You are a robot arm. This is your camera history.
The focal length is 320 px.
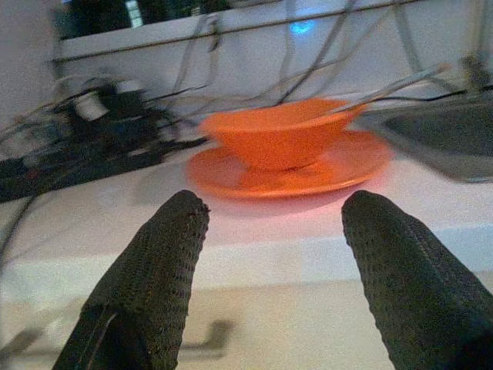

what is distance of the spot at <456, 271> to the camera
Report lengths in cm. 6.3 centimeters.
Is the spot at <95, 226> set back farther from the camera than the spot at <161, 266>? Yes.
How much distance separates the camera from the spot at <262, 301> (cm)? 24.2 centimeters.
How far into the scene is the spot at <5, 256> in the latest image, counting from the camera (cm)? 26.4 centimeters.
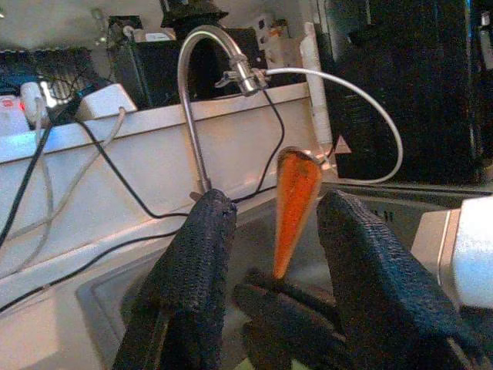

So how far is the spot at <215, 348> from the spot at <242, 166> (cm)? 66.3 centimeters.
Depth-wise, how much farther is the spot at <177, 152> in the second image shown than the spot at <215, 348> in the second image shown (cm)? 54.3 centimeters.
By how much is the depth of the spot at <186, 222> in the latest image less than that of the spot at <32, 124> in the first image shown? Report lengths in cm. 54.1 centimeters.
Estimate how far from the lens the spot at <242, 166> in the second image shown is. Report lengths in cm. 72.1 centimeters.
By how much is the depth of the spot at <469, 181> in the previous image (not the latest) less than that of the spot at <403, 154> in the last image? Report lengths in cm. 31.4 centimeters.
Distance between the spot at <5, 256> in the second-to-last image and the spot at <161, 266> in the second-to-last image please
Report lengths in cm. 27.5 centimeters.
